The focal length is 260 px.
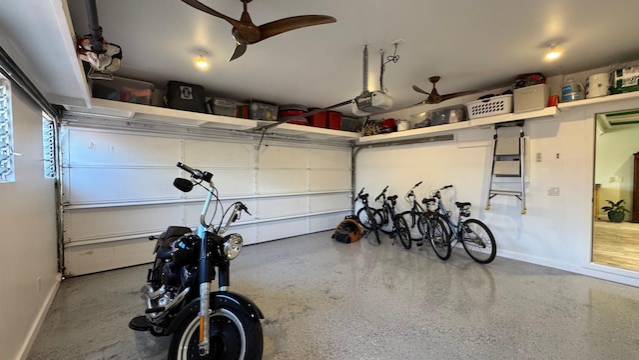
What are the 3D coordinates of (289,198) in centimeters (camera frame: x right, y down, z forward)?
(-64, 39, 556)

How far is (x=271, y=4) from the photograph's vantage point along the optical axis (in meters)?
2.07

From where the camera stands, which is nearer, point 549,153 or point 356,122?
point 549,153

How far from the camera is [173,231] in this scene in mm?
2342

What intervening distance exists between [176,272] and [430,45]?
319 cm

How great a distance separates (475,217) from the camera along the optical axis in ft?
14.8

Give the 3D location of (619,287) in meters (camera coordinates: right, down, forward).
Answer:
(3.55, 1.27, 3.11)

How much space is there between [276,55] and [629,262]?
5.39 meters

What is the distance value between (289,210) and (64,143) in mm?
3588

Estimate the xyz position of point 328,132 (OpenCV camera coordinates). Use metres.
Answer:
(0.19, -0.95, 5.27)

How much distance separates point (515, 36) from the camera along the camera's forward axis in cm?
258

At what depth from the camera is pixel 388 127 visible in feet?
17.8

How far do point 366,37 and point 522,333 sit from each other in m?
2.99

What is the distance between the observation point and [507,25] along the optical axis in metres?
2.38

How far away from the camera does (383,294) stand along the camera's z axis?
9.61ft

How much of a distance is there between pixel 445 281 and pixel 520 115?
2.51 m

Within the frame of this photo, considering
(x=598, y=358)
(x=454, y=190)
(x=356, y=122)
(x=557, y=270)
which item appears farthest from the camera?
(x=356, y=122)

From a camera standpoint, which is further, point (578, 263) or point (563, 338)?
point (578, 263)

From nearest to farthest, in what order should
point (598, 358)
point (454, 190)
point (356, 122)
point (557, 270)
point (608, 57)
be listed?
point (598, 358) < point (608, 57) < point (557, 270) < point (454, 190) < point (356, 122)

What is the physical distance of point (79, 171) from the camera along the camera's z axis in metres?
3.44

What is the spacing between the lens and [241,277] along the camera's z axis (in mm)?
3426

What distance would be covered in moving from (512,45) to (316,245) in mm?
4035

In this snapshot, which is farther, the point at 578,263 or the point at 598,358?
the point at 578,263
